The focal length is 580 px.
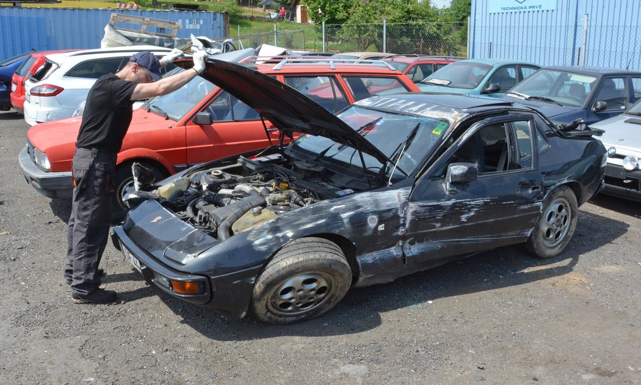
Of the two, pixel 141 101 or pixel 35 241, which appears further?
pixel 141 101

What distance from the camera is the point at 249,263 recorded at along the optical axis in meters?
3.92

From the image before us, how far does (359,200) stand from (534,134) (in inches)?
82.5

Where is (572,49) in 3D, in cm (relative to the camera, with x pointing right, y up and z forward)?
(744, 422, 1708)

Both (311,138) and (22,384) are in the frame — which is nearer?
(22,384)

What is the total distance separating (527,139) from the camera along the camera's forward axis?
5.37m

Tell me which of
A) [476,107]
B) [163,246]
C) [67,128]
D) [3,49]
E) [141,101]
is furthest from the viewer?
[3,49]

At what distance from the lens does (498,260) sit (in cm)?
572

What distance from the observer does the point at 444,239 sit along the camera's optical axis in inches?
187

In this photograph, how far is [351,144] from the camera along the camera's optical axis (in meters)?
4.69

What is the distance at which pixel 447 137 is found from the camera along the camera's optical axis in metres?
4.79

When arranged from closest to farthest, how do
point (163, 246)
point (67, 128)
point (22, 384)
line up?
point (22, 384), point (163, 246), point (67, 128)

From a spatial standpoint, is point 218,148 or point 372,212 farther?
point 218,148

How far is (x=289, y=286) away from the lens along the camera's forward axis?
13.4 feet

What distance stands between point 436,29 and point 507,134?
54.0 feet

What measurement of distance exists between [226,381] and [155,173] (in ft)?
10.7

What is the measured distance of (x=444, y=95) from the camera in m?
5.68

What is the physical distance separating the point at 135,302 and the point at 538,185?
365cm

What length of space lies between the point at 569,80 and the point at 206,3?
41.8m

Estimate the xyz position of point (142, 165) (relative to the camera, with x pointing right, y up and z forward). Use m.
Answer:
(-1.88, 0.29, 6.11)

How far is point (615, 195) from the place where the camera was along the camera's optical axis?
7.20m

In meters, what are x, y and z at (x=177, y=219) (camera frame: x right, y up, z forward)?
(-1.10, -0.21, 4.46)

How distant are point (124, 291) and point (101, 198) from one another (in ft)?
2.77
